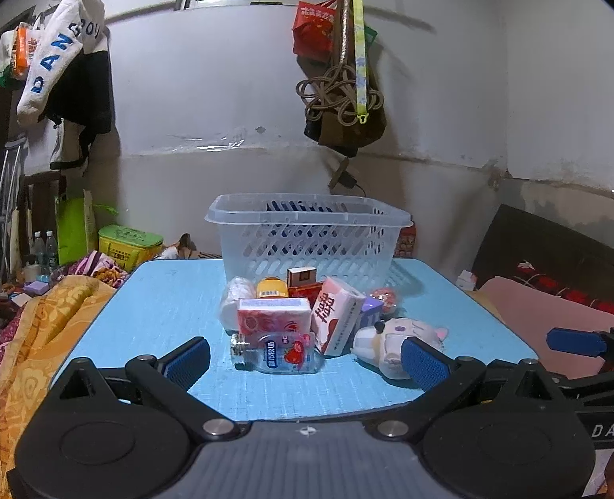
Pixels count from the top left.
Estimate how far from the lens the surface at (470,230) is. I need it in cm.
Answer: Its depth is about 128.4cm.
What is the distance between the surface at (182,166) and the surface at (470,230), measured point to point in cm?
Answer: Straight line: 132.9cm.
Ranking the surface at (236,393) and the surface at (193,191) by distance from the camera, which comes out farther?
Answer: Farther: the surface at (193,191)
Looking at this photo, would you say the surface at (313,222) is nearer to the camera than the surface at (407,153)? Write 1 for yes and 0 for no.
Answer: 1
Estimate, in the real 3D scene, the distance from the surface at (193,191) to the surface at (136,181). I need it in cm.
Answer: Estimated: 27.2cm.
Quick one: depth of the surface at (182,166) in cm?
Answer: Maybe 108.8cm.
